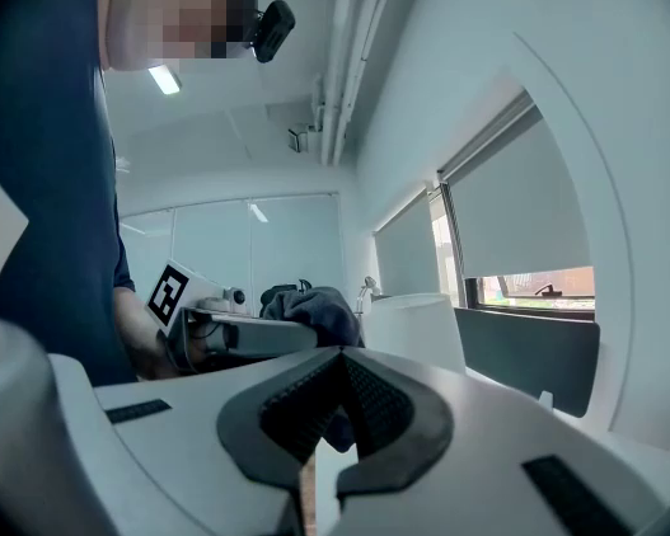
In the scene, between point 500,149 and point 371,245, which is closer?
point 500,149

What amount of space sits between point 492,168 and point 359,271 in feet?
6.121

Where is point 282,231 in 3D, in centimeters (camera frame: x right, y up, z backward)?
(-66.2, 45.4, -237.2)

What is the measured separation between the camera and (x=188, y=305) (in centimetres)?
17.2

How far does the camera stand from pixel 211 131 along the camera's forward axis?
2.305 m

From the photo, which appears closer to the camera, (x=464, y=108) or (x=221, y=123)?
(x=464, y=108)

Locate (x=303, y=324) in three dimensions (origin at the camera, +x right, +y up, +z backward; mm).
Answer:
(-27, -48, -161)

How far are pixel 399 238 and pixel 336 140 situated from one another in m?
1.427

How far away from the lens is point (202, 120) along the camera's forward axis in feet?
7.458

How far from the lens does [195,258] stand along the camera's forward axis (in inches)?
88.91

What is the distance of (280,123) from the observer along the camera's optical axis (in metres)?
2.375

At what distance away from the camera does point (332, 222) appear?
242.7 centimetres

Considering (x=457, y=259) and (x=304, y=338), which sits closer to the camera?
(x=304, y=338)

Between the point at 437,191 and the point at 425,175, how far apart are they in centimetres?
15.0

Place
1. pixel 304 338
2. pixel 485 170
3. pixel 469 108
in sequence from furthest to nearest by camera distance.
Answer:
pixel 485 170 → pixel 469 108 → pixel 304 338

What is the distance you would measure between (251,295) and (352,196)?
1.825 meters

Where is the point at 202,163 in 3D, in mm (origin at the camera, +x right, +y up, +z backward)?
(-1963, 1506, -2310)

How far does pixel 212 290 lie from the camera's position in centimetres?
20.7

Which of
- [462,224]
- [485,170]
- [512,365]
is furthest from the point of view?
[462,224]

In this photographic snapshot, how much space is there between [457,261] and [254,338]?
111.7 cm

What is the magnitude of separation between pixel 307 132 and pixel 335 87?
3.321 ft

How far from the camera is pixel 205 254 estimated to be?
7.459ft

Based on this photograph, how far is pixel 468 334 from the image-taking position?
0.614m
